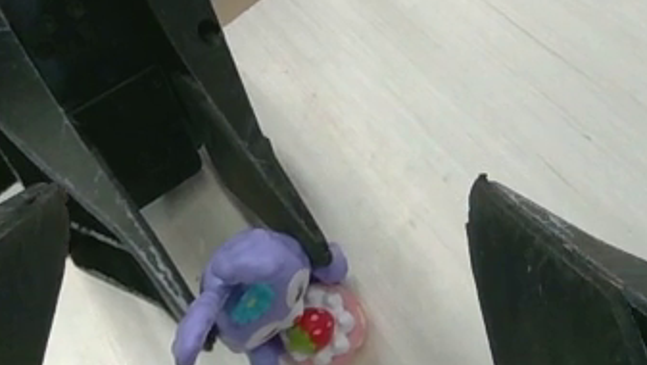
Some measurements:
In this image, how far are the gripper's fingertips from the purple bunny in inches? Roughly 2.5 inches
